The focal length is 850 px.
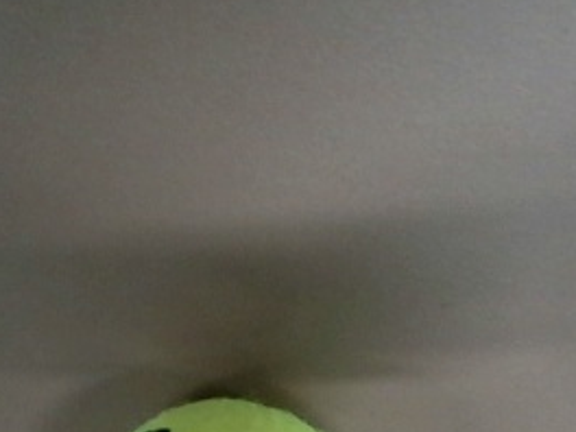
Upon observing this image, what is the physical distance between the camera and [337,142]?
168mm

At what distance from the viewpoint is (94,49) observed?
0.509 feet

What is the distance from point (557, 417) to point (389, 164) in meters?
0.085

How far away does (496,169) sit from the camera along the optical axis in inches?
6.79

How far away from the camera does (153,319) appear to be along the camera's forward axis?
0.190 m

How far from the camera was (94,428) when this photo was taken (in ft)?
0.684

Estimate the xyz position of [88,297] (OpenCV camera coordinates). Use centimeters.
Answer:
(-4.5, 1.9, 18.6)

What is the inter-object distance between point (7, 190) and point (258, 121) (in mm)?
54

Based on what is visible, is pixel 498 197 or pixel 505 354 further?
pixel 505 354

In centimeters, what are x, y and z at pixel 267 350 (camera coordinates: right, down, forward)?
(-0.5, 3.2, 19.7)

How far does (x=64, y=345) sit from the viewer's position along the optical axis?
194 millimetres

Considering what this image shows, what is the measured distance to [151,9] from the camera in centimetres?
15.2

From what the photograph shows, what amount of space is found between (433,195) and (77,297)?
0.080 meters

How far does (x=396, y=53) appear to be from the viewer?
6.23 inches

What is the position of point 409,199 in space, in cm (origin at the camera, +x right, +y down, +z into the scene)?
(2.4, -0.3, 17.5)

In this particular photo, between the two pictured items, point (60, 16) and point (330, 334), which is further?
point (330, 334)

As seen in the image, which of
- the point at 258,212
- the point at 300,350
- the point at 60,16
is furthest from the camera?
the point at 300,350

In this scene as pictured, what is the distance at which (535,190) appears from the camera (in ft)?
0.575

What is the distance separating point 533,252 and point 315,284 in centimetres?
4.6

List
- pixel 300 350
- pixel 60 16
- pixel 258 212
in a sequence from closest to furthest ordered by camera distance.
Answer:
pixel 60 16, pixel 258 212, pixel 300 350

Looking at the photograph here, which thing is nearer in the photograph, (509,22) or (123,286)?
(509,22)

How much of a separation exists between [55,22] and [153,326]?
7.3 cm

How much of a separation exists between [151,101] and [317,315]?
63 millimetres
